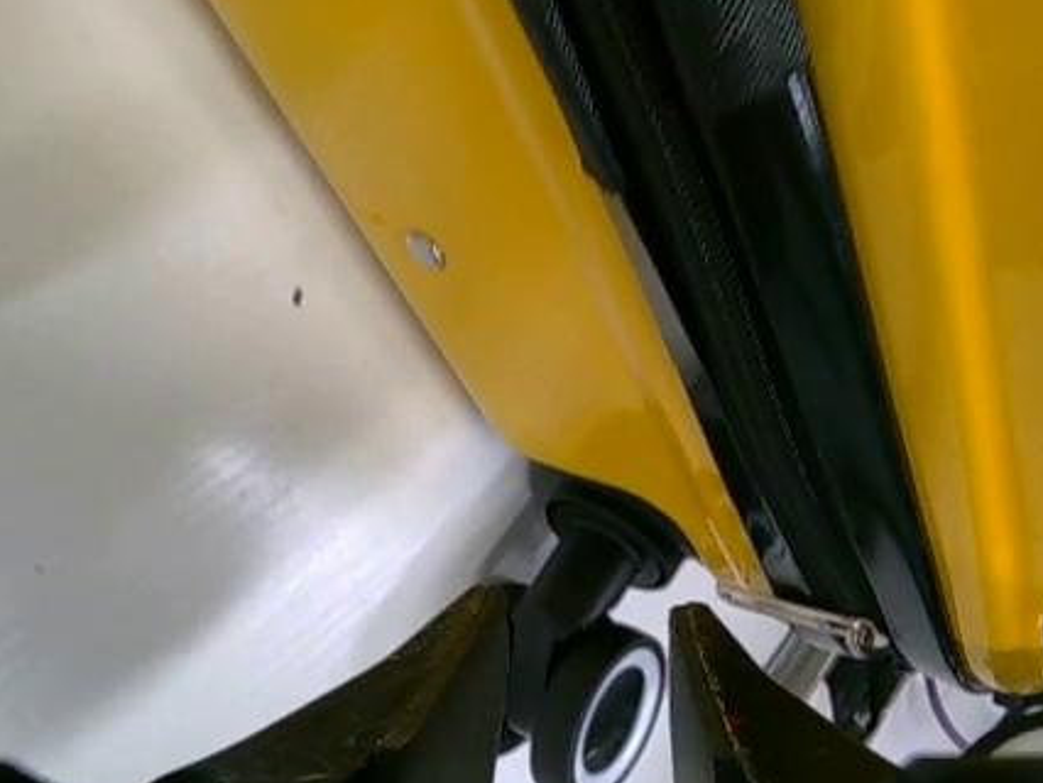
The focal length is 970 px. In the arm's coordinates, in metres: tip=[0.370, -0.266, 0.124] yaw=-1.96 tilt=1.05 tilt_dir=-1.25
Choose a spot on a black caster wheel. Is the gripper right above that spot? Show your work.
Black caster wheel: pixel (591, 727)
Spot straight below the gripper: (204, 495)
Offset right in the image ≈ 0.080 m
Offset up in the image ≈ -0.076 m
Image right, in the arm's axes = (cos(yaw), sin(yaw)) = (cos(-1.96), sin(-1.96)) = (-0.379, -0.925)
Image up, in the arm's axes = (-sin(yaw), cos(yaw)) = (0.925, -0.379)
Move = offset right * image right + offset up * image up = 0.080 * (-0.379, -0.925) + (-0.076) * (0.925, -0.379) = (-0.101, -0.045) m
Goal = tip + move = (0.370, -0.266) + (-0.101, -0.045) = (0.269, -0.311) m
Length of the move = sqrt((-0.101)^2 + (-0.045)^2) = 0.111 m
Lined up (within 0.02 m)? 0.111 >= 0.02, so no
